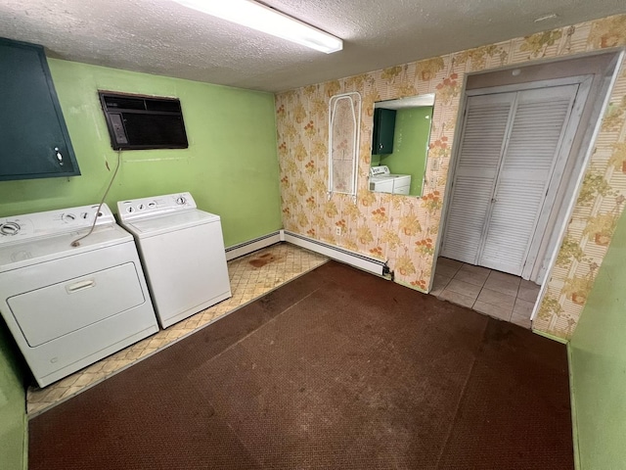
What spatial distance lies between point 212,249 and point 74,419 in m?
1.35

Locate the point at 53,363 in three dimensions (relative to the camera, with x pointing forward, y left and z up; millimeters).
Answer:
(1609, 1727, -855)

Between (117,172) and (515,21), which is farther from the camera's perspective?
(117,172)

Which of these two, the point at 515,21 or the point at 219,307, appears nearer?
the point at 515,21

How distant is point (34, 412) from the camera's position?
146 cm

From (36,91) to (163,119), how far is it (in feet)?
2.90

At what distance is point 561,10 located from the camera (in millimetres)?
1255

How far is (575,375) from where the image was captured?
1.57m

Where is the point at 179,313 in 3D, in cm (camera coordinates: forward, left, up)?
(217, 120, -71)

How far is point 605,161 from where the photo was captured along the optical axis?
1.53m

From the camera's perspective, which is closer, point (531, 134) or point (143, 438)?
point (143, 438)

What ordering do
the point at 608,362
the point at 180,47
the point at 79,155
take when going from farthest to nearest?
the point at 79,155 > the point at 180,47 > the point at 608,362

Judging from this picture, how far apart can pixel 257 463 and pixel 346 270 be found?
2077 millimetres

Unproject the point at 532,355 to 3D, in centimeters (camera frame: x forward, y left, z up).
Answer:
(178, -162, -89)

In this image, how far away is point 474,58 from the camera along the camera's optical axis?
5.91ft

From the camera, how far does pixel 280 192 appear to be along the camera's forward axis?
148 inches

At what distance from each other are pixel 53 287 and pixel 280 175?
272cm

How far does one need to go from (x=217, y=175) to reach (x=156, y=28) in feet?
5.47

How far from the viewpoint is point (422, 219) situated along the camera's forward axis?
2.39 meters

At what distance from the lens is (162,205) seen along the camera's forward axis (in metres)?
2.41

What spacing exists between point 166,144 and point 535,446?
11.6 ft

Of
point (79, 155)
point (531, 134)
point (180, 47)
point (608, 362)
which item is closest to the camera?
point (608, 362)

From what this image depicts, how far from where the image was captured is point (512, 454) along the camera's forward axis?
1.23m
